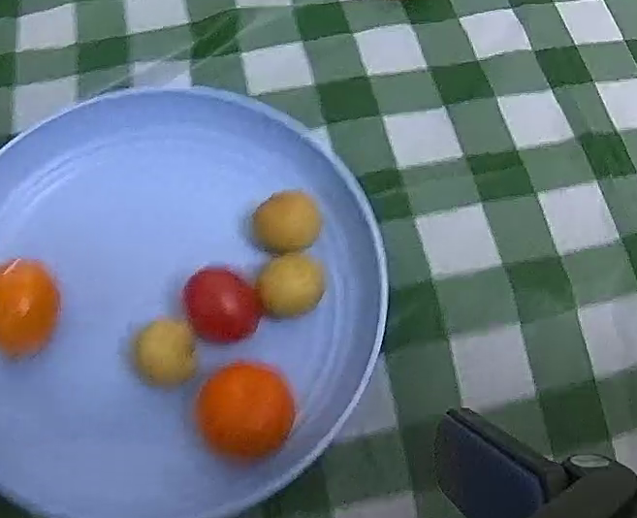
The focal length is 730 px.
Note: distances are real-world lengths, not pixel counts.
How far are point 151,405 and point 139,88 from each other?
5.69 inches

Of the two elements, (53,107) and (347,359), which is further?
(53,107)

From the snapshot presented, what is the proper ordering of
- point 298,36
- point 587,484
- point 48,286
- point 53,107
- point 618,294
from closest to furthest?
point 587,484, point 48,286, point 618,294, point 53,107, point 298,36

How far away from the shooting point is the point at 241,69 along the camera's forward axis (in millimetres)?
355

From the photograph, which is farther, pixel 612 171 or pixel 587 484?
pixel 612 171

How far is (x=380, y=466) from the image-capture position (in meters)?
0.28

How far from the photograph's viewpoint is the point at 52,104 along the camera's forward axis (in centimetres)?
32.9

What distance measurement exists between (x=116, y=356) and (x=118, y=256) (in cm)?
4.5

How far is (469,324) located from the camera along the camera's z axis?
298 millimetres

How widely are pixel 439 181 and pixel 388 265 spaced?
0.05 meters

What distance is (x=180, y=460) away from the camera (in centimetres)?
27.0

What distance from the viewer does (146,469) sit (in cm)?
26.8

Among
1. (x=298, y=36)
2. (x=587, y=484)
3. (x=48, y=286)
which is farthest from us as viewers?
(x=298, y=36)

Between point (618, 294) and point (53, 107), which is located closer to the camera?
point (618, 294)

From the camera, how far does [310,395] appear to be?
278 mm

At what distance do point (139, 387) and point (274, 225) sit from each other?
8.6cm

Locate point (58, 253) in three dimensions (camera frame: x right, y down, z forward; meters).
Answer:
(-0.114, -0.002, 0.303)

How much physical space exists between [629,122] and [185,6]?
0.796 feet

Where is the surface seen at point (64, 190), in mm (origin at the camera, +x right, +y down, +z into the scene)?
(-115, -31, 313)

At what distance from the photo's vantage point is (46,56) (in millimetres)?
346

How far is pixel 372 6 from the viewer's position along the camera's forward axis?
1.230 feet

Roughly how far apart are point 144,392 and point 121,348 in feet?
0.07

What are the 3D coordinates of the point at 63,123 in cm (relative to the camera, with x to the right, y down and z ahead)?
(-11.6, -6.3, 31.4)
